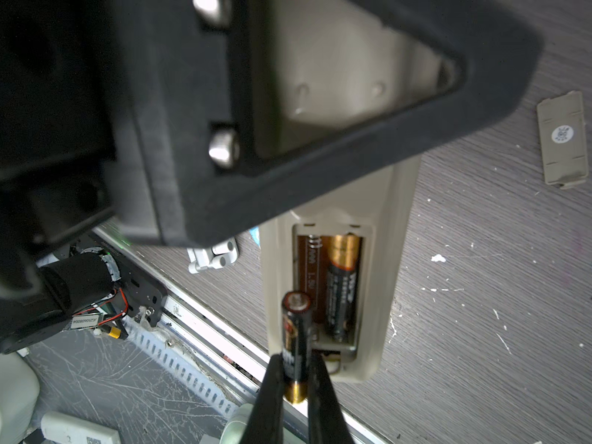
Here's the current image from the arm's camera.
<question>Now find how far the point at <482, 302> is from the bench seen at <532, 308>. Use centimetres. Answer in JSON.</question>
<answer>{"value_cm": 3.5}</answer>
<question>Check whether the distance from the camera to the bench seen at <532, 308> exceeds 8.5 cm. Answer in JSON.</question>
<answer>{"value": true}</answer>
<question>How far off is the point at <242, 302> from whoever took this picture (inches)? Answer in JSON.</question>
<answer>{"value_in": 11.7}</answer>
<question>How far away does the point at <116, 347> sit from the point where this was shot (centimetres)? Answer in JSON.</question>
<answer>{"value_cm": 38.3}</answer>
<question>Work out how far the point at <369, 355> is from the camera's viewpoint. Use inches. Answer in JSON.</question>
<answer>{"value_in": 3.8}</answer>
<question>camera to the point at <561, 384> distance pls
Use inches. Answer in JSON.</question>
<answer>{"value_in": 8.2}</answer>
